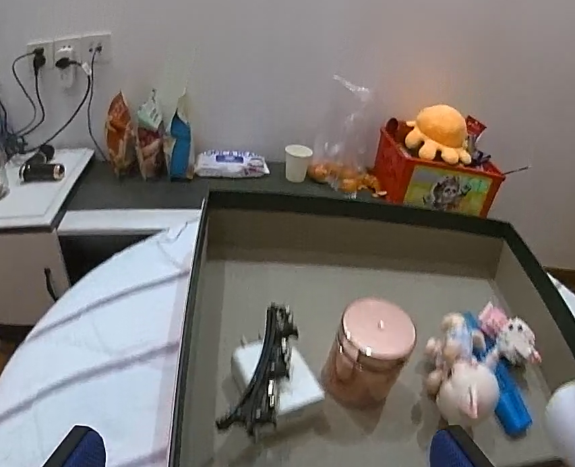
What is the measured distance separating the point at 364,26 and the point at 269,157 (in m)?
0.479

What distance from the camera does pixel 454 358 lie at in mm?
233

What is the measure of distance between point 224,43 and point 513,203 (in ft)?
3.751

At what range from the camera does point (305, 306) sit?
31.0 centimetres

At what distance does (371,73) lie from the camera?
1.109m

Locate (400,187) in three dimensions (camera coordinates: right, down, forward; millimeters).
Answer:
(299, -128, 1075)

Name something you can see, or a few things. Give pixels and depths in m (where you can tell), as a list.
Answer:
- pink candle jar (372, 351): 0.214 m
- blue bar (512, 411): 0.236 m
- white striped cloth (71, 380): 0.228 m
- box (193, 340)
- black hair clip (264, 387): 0.206 m
- orange plush (439, 125): 1.032 m

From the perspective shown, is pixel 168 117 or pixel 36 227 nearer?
pixel 36 227

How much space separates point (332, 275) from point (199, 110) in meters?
0.913

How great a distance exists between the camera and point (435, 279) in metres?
0.360

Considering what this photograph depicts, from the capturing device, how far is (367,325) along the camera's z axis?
228mm

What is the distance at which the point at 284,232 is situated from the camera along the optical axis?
1.139 feet

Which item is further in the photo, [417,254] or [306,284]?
[417,254]

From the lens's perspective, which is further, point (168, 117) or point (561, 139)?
point (561, 139)

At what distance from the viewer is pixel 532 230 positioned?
4.916ft

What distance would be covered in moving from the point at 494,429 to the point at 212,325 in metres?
0.213

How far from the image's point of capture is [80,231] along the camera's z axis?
0.876m

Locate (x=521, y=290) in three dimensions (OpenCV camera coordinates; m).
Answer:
(0.212, 0.043, 0.331)
